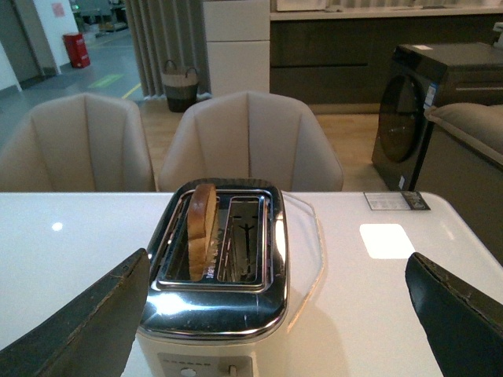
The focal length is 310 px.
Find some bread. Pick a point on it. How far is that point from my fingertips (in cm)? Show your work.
Where the fingertips would meet: at (276, 262), depth ≈ 10.0 cm
Bread: at (201, 211), depth ≈ 33.5 cm
Forward = object depth - fingertip depth = 33.5 - 10.0 = 23.5 cm
Right of the fingertips ≈ -6.1 cm
Down from the fingertips ≈ -0.2 cm
Straight-line distance = √(forward² + right² + down²) = √(23.5² + (-6.1)² + (-0.2)²) = 24.3 cm
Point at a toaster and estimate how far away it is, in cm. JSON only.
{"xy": [218, 325], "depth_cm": 26.5}
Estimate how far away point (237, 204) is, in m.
0.425
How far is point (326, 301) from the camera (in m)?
0.505
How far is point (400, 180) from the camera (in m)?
1.884
